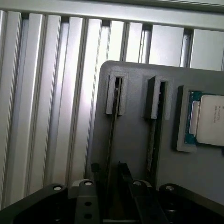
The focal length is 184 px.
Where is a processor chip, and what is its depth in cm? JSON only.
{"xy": [220, 119], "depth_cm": 15.3}
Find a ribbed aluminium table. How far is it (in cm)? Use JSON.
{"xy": [14, 117], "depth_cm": 18.4}
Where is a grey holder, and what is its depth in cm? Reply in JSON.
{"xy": [130, 140], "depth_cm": 16.9}
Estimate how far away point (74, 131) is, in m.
0.181
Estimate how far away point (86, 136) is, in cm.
18.0
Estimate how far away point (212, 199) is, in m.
0.168
